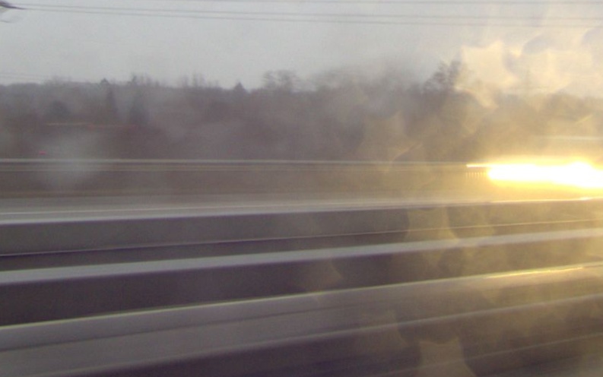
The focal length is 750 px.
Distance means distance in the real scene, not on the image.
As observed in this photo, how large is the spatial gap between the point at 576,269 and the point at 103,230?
13.6 feet

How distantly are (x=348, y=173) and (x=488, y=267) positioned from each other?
69.0 feet

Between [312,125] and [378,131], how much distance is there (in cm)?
536

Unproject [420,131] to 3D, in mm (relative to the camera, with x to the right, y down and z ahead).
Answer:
(4255, -1982, 27075)

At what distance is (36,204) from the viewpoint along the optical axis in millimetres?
3862

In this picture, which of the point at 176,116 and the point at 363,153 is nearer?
the point at 363,153

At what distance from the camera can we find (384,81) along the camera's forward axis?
30.0 metres

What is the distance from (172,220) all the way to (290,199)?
792mm

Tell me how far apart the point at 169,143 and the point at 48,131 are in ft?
11.3

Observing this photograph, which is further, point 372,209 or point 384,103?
point 384,103

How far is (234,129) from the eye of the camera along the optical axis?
25594 mm

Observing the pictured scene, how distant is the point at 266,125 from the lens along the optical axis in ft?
80.7

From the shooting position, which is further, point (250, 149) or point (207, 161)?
point (250, 149)

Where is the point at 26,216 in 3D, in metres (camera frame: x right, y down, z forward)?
(-1.42, 0.14, 3.82)

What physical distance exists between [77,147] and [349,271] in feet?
58.2

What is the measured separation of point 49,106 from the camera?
2018 centimetres

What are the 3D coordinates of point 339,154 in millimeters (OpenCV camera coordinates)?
(1062, -936, 21315)

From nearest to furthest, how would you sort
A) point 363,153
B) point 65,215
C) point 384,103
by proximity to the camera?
point 65,215, point 363,153, point 384,103

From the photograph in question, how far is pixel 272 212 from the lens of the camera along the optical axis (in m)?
4.69

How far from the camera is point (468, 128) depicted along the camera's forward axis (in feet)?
93.3

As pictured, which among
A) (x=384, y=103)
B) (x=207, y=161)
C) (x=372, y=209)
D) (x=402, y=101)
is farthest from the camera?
(x=384, y=103)

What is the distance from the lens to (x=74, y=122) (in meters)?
20.0

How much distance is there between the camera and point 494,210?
5818 millimetres
